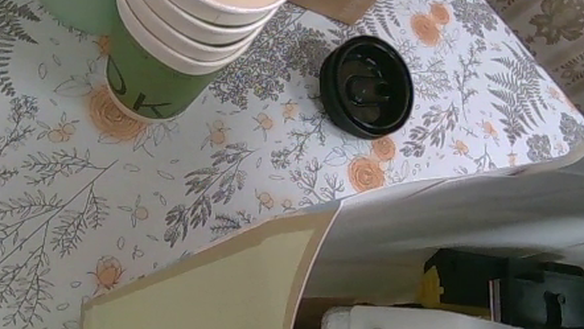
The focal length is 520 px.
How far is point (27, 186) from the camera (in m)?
0.332
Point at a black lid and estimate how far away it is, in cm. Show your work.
Position in the image: (365, 78)
Endpoints: (343, 44), (388, 133)
Size in the image = √((388 - 343)² + (133 - 44)²) = 100 px
Actual size ≈ 8.6 cm
Depth = focal length · actual size / size in the image = 520 · 8.6 / 100 = 44.7 cm
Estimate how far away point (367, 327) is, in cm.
19.0
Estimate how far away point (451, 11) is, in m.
0.604
